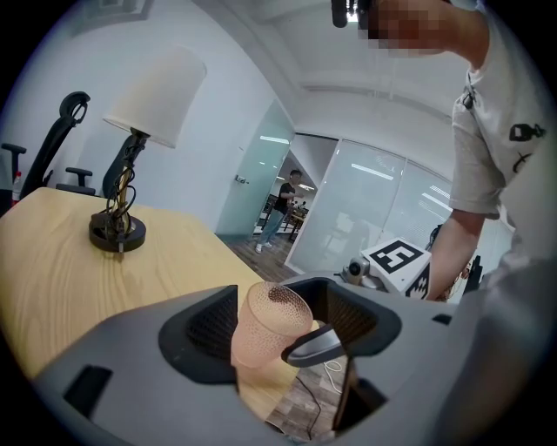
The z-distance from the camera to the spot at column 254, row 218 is 2.34 meters.
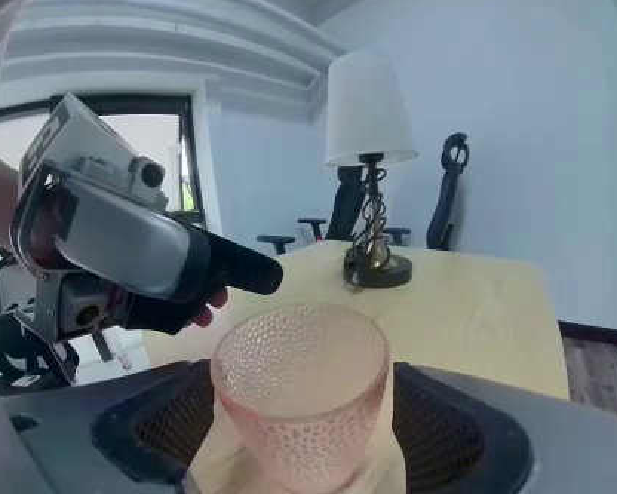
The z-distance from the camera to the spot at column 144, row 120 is 1.20 meters.
